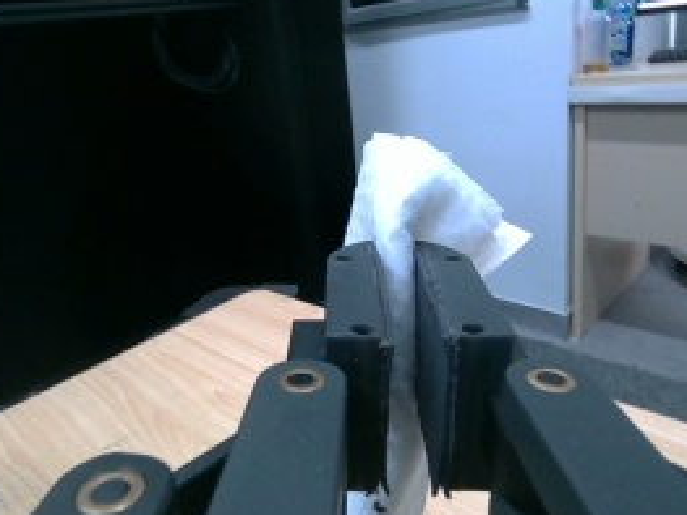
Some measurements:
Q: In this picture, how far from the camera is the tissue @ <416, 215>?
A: 0.12 m
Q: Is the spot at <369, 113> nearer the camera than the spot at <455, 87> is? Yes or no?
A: no
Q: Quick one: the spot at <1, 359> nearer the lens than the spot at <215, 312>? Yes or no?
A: no
